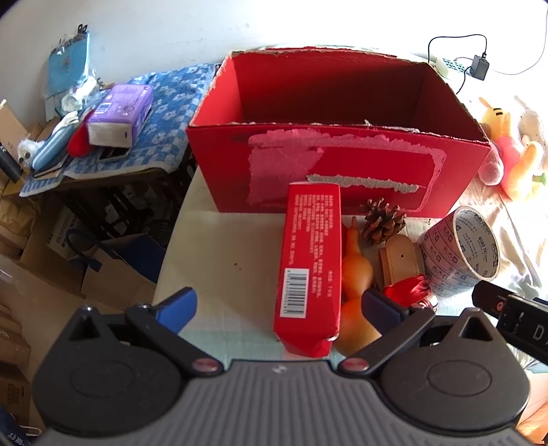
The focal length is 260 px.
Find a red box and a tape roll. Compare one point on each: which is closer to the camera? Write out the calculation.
Red box: at (307, 316), depth ≈ 15.6 cm
Tape roll: at (459, 248), depth ≈ 17.7 cm
Comparison: 15.6 < 17.7
Closer: red box
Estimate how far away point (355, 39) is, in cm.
53.2
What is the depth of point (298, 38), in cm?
55.0
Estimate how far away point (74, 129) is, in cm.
45.4
